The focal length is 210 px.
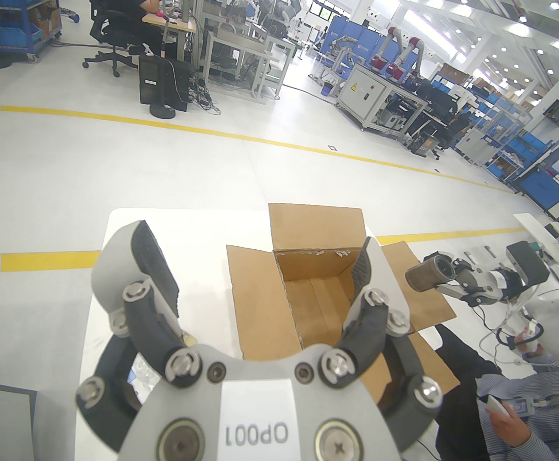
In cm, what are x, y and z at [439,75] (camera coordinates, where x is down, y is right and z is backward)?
(-473.2, 543.8, -601.8)

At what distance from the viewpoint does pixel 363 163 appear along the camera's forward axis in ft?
10.163

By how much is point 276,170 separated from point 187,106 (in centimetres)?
133.0

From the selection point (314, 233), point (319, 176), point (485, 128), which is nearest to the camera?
point (314, 233)

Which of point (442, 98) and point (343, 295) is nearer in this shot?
point (343, 295)

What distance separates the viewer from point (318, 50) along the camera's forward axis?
589.3 cm

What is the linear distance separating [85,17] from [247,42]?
3436 millimetres

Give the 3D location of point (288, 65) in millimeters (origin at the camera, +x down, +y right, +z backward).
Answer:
(-2640, 364, -3308)

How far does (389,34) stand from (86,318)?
19.621 ft

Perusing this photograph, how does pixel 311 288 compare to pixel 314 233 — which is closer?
pixel 314 233

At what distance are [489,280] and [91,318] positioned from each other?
0.792m

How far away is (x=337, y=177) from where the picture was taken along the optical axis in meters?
2.531

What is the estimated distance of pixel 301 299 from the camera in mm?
590

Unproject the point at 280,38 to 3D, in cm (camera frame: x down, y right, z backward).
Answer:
(-303.2, 23.9, -320.3)

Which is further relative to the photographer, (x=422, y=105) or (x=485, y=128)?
(x=485, y=128)

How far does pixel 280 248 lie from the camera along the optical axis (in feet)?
1.575

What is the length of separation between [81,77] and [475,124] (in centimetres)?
846.5

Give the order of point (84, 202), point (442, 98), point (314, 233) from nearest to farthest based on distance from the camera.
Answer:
point (314, 233)
point (84, 202)
point (442, 98)

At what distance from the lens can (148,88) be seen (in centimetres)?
203.9

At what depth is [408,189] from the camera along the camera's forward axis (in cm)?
305.8

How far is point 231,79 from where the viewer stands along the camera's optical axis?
347.2 centimetres

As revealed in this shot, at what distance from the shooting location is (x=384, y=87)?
11.887ft

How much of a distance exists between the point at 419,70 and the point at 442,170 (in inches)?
82.31
